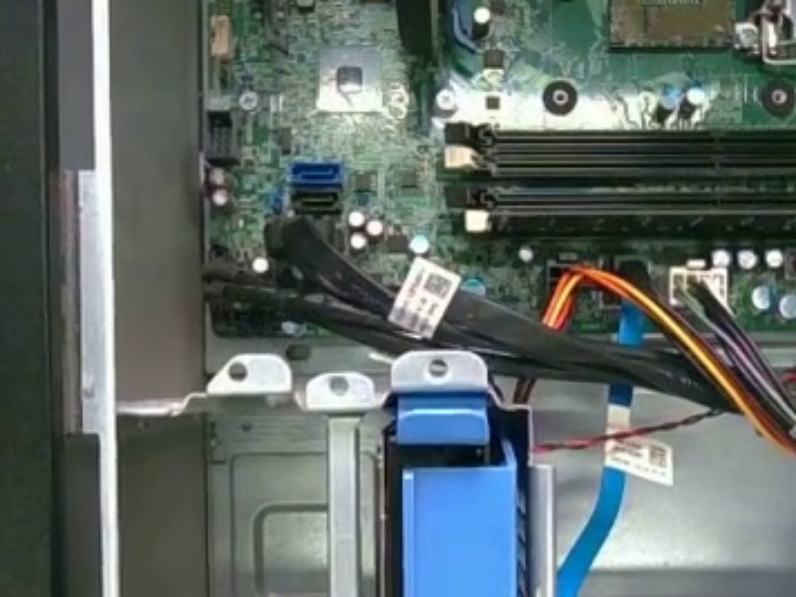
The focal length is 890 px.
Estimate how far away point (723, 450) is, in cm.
32.6
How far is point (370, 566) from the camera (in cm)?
16.7
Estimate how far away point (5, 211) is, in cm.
14.5
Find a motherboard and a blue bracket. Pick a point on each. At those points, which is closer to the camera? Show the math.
Motherboard: at (481, 61), depth ≈ 30.3 cm
Blue bracket: at (457, 504), depth ≈ 16.3 cm
Comparison: 16.3 < 30.3
Answer: blue bracket
